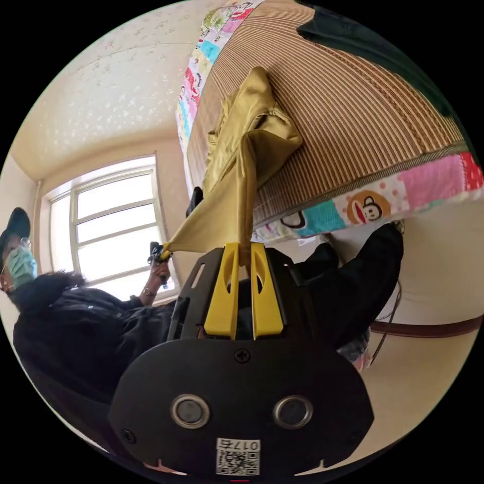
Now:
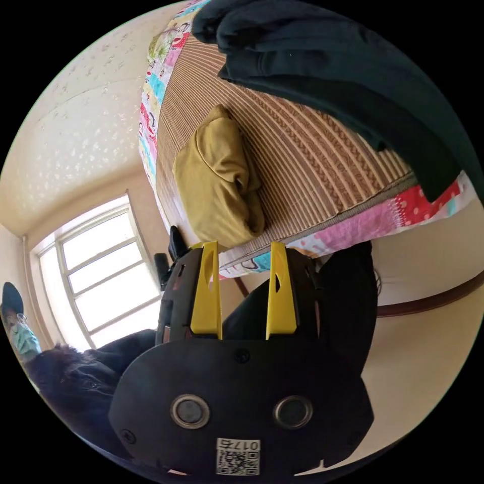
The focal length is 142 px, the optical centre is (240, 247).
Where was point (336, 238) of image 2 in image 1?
[416, 183]
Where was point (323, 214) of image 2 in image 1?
[405, 153]
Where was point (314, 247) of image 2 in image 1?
[391, 194]
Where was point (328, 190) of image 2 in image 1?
[409, 132]
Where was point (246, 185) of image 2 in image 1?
moved
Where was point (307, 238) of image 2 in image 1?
[386, 179]
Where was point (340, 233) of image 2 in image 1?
[420, 178]
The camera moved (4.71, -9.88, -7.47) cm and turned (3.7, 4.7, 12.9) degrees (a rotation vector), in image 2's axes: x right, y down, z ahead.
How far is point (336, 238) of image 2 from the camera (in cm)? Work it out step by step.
Same point in image 1: (416, 183)
Lens distortion: too large to triangulate
Estimated depth ≈ 16.7 cm
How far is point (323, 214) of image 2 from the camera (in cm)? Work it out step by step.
Same point in image 1: (405, 153)
Lens distortion: too large to triangulate
Estimated depth ≈ 16.3 cm
